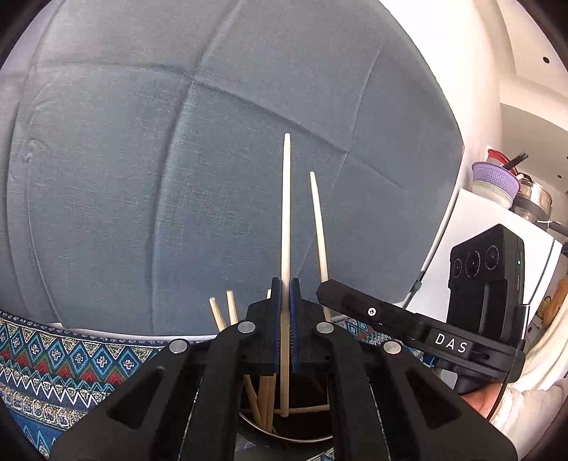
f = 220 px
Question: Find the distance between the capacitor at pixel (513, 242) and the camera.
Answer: Capacitor not found

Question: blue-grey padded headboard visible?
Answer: Yep

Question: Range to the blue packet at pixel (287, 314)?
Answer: No blue packet in this image

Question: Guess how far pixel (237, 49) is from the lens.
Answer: 147mm

